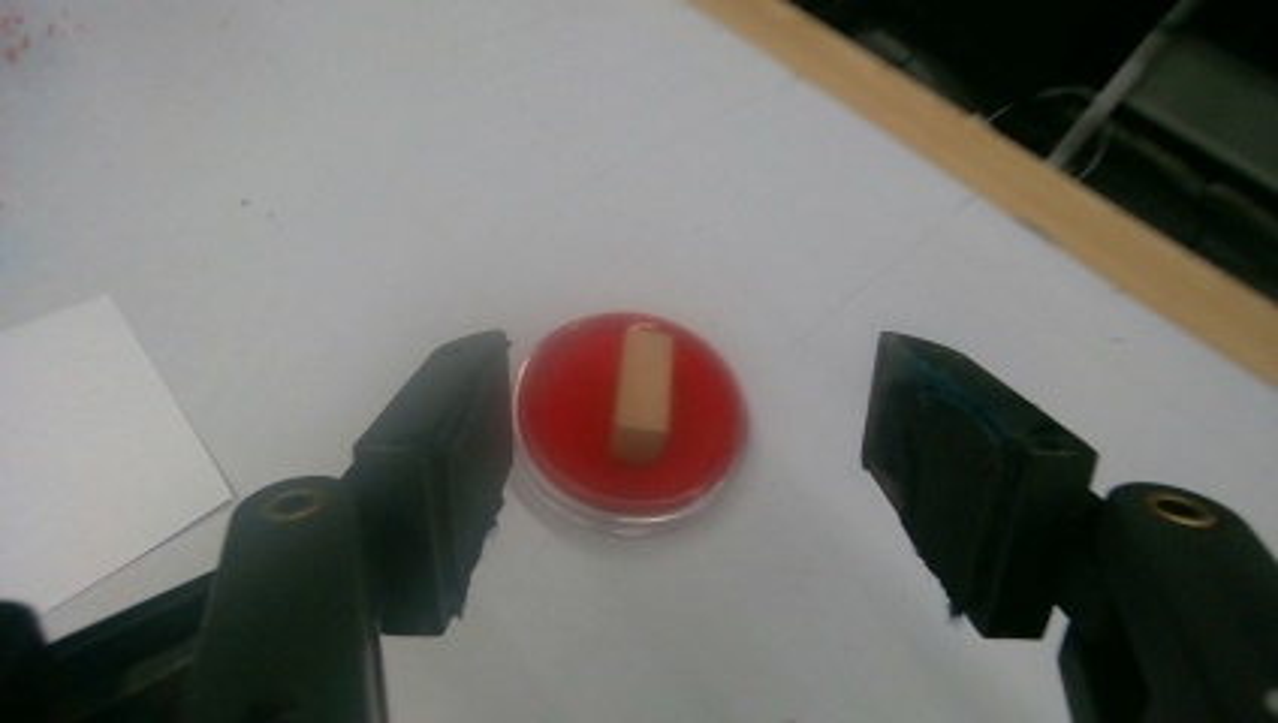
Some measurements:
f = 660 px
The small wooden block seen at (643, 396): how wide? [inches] 0.6 inches
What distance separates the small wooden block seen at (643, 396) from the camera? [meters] 0.193 meters
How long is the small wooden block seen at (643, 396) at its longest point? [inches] 1.7 inches
